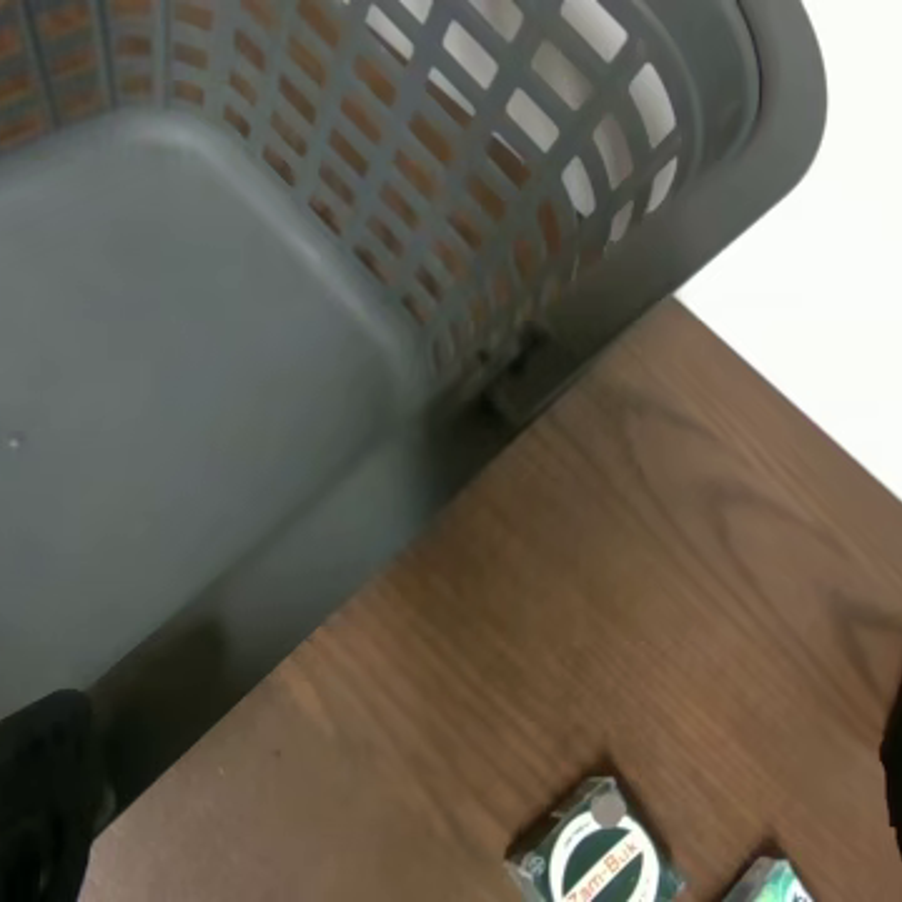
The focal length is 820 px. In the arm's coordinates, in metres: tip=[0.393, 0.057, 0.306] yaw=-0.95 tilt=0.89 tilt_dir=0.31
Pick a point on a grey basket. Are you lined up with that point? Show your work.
Grey basket: pixel (98, 374)
Spot straight below the gripper: (237, 765)
Gap right in the picture ≈ -0.083 m
Gap up in the picture ≈ 0.164 m
Picture right, in the arm's axes = (cos(yaw), sin(yaw)) = (cos(-0.95), sin(-0.95)) = (0.582, -0.813)
Picture up, in the arm's axes = (-sin(yaw), cos(yaw)) = (0.813, 0.582)
Move = gap right × picture right + gap up × picture up = -0.083 × (0.582, -0.813) + 0.164 × (0.813, 0.582) = (0.085, 0.163) m
Target = tip + move = (0.393, 0.057) + (0.085, 0.163) = (0.478, 0.220) m
Length of the move = √(0.085² + 0.163²) = 0.184 m
Lined up (within 0.02 m)? 0.184 ≥ 0.02, so no
